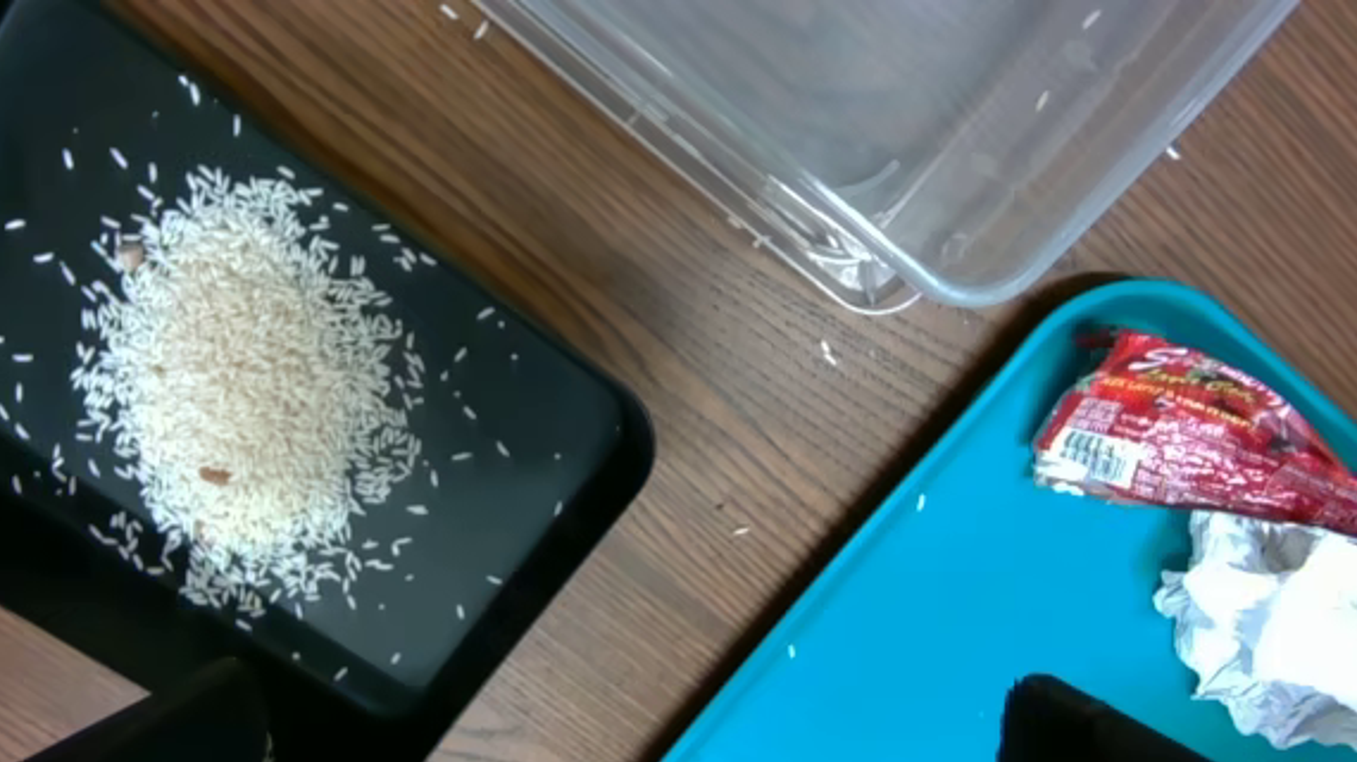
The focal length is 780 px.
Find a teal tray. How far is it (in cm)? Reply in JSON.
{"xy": [984, 586], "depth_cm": 31.0}
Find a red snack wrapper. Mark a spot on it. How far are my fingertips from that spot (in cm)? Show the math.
Where the fingertips would meet: at (627, 705), depth ≈ 9.5 cm
Red snack wrapper: at (1170, 432), depth ≈ 27.2 cm
Forward = object depth − fingertip depth = 27.2 − 9.5 = 17.7 cm
Right of the fingertips ≈ 19.0 cm
Down from the fingertips ≈ -3.4 cm
Distance = √(forward² + right² + down²) = √(17.7² + 19.0² + (-3.4)²) = 26.2 cm
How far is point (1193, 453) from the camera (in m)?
0.272
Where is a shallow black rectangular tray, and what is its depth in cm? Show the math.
Pixel: (74, 91)
Edges: (53, 631), (354, 196)
Apparent size = √((354 − 53)² + (631 − 196)²) = 529 px
True size ≈ 19.0 cm
Depth = focal length × true size ÷ apparent size = 780 × 19.0 ÷ 529 = 28.0 cm
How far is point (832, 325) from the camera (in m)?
0.285
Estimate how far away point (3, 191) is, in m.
0.262
